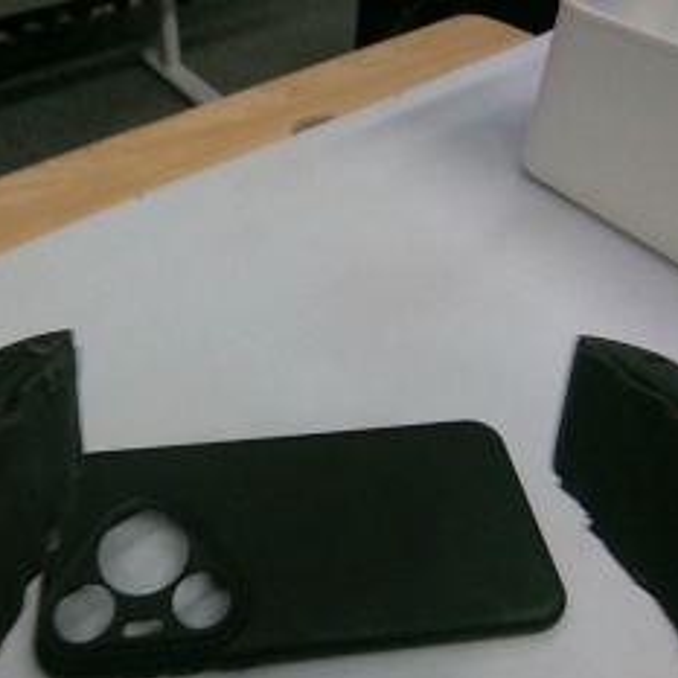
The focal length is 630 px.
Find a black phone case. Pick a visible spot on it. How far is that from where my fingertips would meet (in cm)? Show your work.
Where the fingertips would meet: at (315, 391), depth: about 11.4 cm
Black phone case: at (368, 542), depth: about 20.6 cm
Ahead = object depth - fingertip depth = 20.6 - 11.4 = 9.2 cm
Right of the fingertips: about 2.5 cm
Down from the fingertips: about 5.5 cm
Total distance = sqrt(ahead^2 + right^2 + down^2) = sqrt(9.2^2 + 2.5^2 + 5.5^2) = 11.0 cm
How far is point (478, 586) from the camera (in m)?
0.196
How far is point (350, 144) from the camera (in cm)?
38.6
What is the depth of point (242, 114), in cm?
44.9
